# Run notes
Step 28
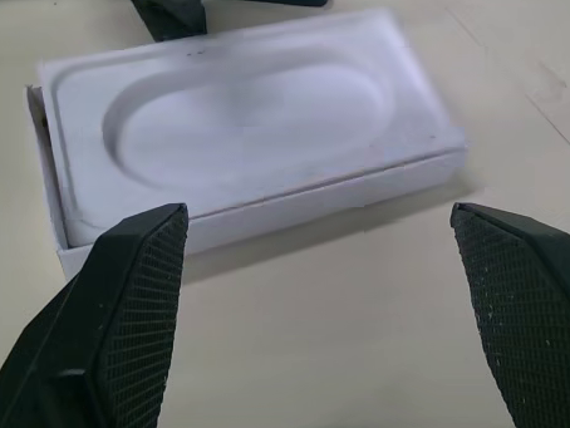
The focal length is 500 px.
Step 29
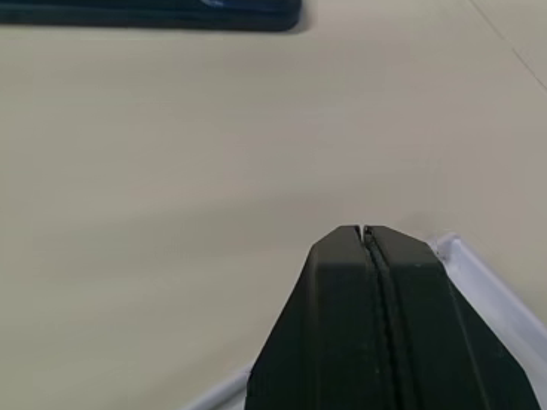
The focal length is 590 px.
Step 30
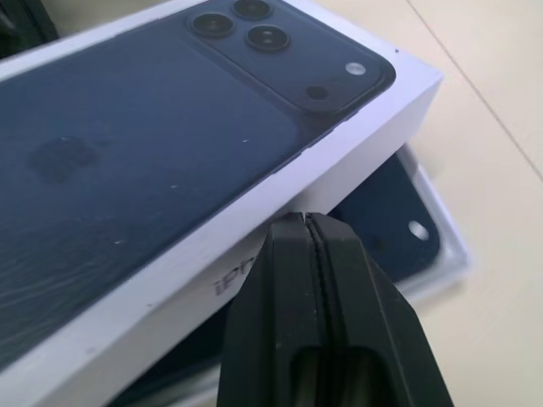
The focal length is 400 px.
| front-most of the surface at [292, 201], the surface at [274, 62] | surface at [292, 201] |
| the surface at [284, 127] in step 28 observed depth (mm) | 220 |
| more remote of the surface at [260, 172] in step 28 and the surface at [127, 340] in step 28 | surface at [260, 172] in step 28 |
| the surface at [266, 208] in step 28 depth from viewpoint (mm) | 191 |
